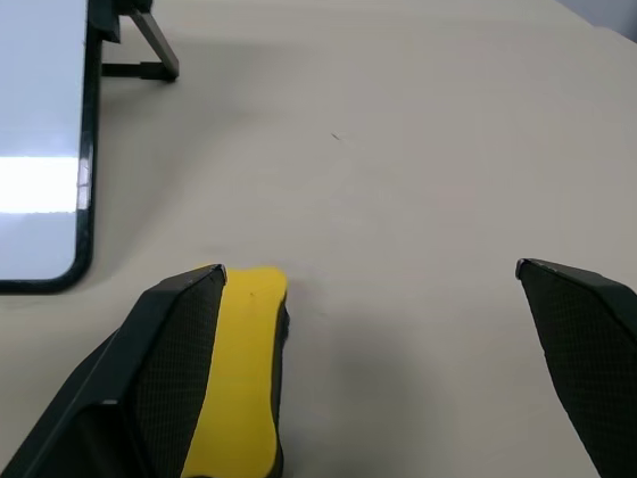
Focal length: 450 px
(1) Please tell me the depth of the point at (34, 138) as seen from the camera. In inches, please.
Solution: ~6.6 in
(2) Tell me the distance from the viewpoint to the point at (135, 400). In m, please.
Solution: ~0.061 m
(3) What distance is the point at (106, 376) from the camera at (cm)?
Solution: ~6.0 cm
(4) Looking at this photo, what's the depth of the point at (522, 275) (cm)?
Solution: ~10.3 cm
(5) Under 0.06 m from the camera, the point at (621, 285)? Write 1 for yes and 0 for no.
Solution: 0
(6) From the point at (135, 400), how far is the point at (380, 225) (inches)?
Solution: ~5.6 in
